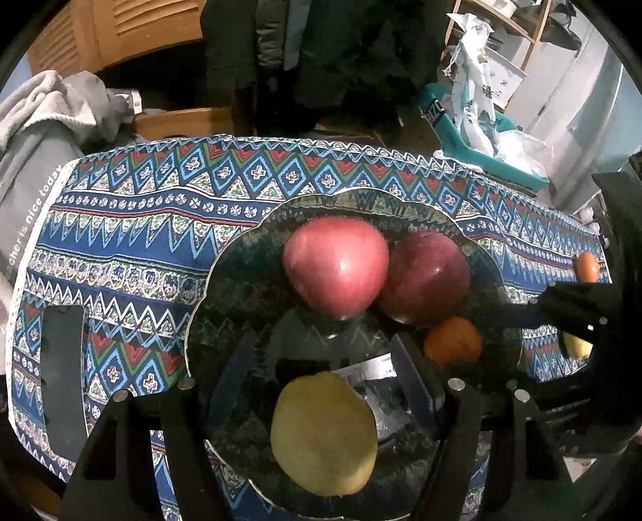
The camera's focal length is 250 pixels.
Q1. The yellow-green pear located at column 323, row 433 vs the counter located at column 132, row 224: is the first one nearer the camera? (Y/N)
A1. Y.

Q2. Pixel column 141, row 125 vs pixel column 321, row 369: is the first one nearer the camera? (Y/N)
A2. N.

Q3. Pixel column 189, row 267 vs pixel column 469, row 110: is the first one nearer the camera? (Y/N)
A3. Y.

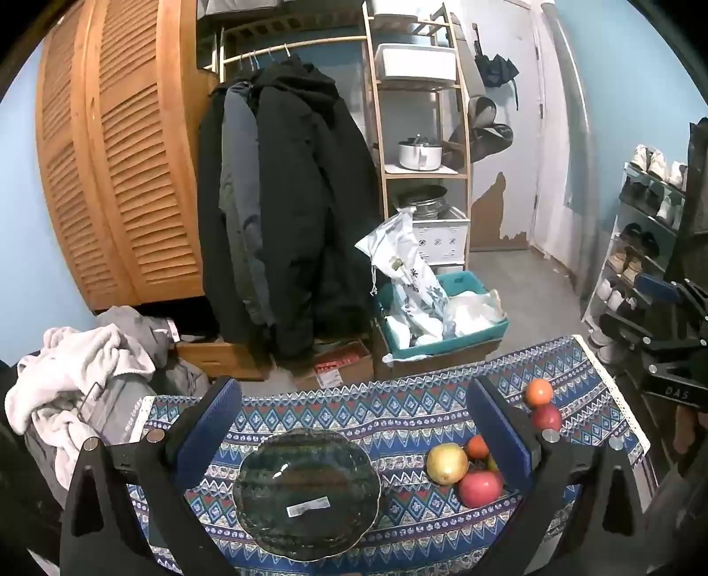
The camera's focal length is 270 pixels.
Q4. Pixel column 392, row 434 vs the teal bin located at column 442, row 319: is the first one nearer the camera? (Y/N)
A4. Y.

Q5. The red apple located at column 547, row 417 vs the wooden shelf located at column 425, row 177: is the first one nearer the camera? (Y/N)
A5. Y.

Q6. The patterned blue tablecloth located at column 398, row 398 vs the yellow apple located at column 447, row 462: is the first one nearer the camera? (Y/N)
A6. N.

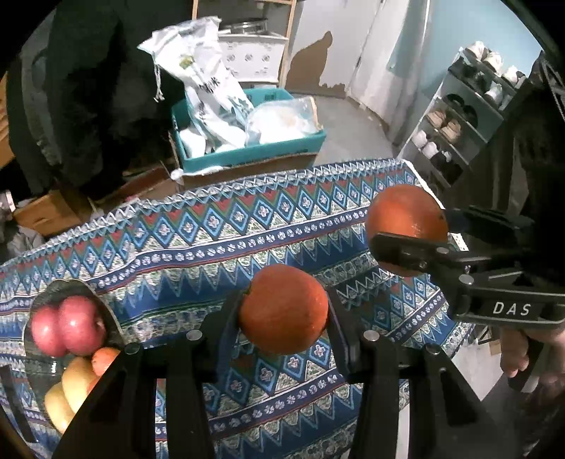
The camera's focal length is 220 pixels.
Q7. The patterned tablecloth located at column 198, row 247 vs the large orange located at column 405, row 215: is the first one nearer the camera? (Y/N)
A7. N.

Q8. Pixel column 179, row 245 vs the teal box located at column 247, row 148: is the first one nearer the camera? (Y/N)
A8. Y.

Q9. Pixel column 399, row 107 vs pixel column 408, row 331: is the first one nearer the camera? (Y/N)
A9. N.

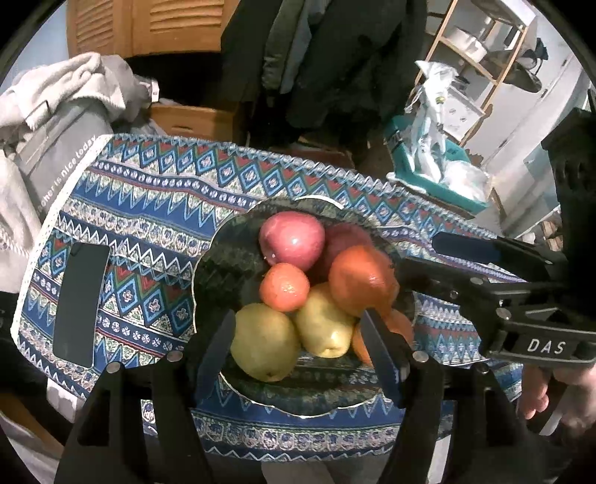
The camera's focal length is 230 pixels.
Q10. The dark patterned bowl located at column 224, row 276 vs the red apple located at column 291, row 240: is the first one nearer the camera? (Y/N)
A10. N.

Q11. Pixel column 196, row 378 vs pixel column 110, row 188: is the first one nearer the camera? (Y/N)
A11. Y.

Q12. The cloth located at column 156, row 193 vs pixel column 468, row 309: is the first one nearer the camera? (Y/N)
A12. N.

